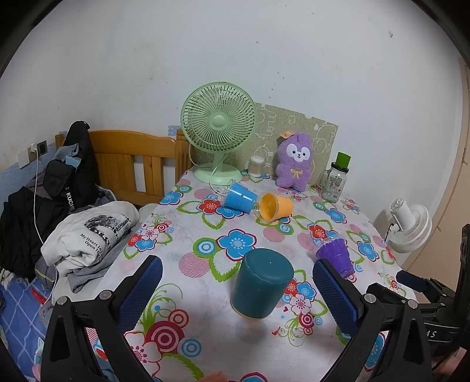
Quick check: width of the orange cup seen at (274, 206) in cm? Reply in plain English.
I'd estimate 9.0cm.
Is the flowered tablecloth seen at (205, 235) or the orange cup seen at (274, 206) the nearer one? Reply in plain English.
That would be the flowered tablecloth.
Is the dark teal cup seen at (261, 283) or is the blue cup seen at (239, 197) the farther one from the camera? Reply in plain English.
The blue cup, I'd say.
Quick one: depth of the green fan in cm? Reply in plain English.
46.1cm or so.
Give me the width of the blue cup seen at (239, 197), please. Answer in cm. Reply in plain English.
It measures about 7.2cm.
